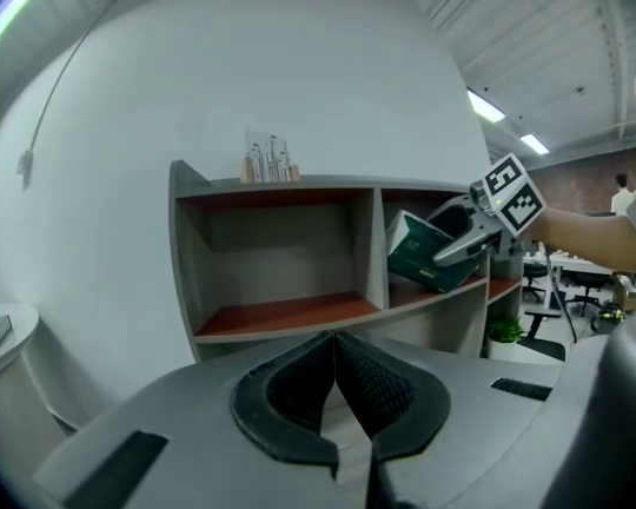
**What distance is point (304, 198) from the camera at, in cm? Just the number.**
31.1

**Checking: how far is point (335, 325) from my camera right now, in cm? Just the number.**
27.2

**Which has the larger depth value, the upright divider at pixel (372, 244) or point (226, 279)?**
point (226, 279)

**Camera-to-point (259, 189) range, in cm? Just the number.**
23.6

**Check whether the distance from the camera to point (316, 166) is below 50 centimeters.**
yes

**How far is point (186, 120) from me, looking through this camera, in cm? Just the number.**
30.9

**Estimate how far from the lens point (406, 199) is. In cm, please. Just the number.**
38.3

